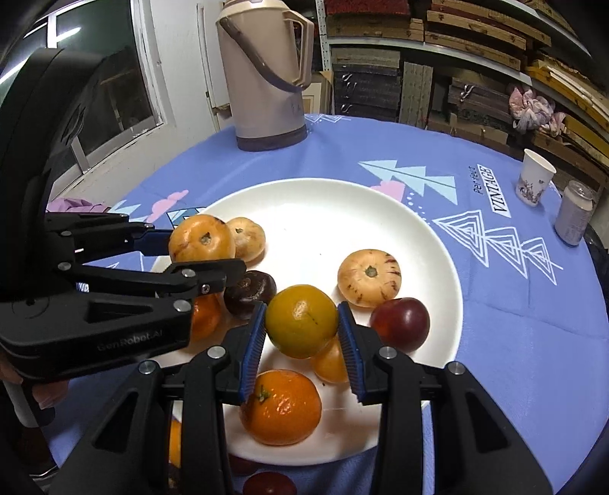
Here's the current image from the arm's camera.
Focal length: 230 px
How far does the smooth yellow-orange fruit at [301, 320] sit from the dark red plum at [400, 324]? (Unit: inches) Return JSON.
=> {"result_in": 2.5}
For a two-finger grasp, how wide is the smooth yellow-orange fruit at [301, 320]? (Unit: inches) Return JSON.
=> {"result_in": 1.4}
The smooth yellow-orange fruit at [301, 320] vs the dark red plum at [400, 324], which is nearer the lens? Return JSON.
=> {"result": "smooth yellow-orange fruit"}
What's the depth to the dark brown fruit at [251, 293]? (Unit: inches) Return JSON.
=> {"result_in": 6.4}
